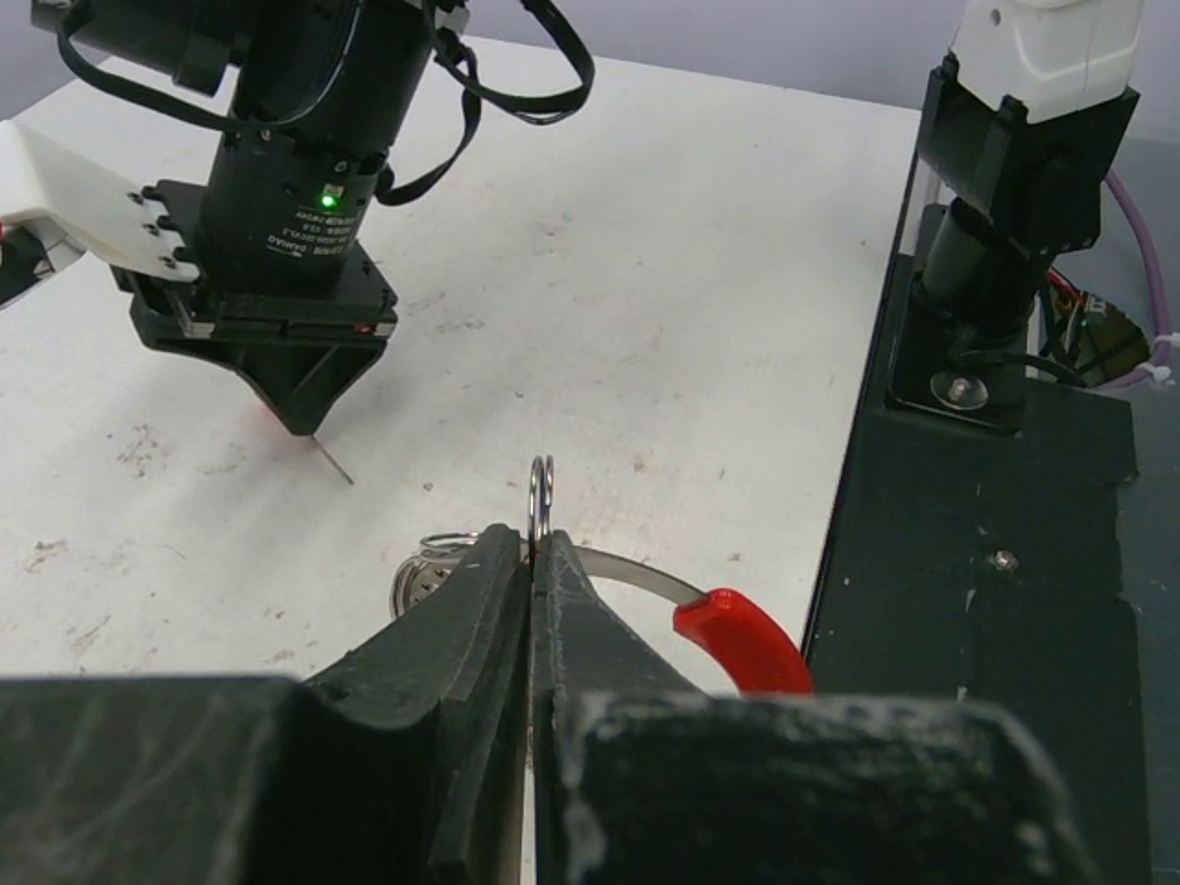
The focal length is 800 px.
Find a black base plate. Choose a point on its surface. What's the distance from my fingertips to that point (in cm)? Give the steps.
Where the fingertips would meet: at (530, 543), depth ~ 14.9 cm
Black base plate: at (944, 618), depth ~ 35.7 cm
Forward = object depth - fingertip depth = 35.7 - 14.9 = 20.8 cm
Right of the fingertips ~ 17.9 cm
Down from the fingertips ~ 5.8 cm
Total distance = sqrt(forward**2 + right**2 + down**2) = sqrt(20.8**2 + 17.9**2 + 5.8**2) = 28.0 cm
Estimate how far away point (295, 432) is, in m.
0.385
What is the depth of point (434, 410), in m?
0.441
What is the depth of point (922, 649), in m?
0.348
